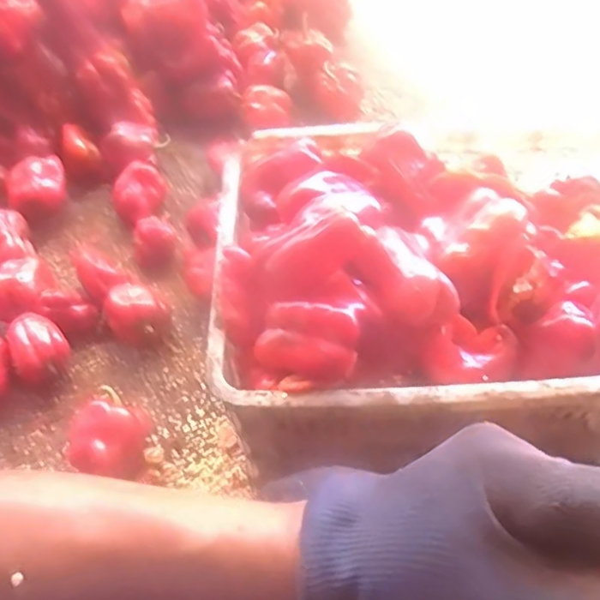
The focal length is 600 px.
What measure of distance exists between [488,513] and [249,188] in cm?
55.0

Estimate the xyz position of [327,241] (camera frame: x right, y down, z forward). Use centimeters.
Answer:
(2.4, -5.3, 54.0)

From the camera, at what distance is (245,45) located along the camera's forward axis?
4.135ft

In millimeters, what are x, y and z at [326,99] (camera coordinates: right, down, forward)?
(49, -378, 1135)

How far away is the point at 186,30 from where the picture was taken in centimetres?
118.2

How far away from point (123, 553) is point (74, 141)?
1074mm

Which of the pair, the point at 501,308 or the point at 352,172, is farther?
the point at 352,172

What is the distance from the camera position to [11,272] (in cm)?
94.3

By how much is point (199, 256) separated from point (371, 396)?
50.1 cm

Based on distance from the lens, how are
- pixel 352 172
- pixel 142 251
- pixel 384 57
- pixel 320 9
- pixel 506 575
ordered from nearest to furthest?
1. pixel 506 575
2. pixel 352 172
3. pixel 142 251
4. pixel 384 57
5. pixel 320 9

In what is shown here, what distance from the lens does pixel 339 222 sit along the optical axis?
53.2 cm

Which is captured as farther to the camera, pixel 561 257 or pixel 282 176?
pixel 282 176

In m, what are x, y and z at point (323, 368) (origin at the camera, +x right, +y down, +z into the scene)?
(0.020, 0.059, 0.518)

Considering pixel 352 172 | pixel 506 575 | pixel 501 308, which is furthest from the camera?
pixel 352 172

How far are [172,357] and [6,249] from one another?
0.401m

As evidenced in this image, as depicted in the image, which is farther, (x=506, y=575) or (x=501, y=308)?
(x=501, y=308)

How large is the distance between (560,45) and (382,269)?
156.6 centimetres

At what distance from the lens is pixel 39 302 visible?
0.914 meters

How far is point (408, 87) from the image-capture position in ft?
3.870

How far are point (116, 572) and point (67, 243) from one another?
933 mm

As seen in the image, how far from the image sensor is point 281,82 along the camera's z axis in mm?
1268

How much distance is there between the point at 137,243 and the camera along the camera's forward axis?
100.1 centimetres

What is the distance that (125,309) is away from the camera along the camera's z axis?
0.861m
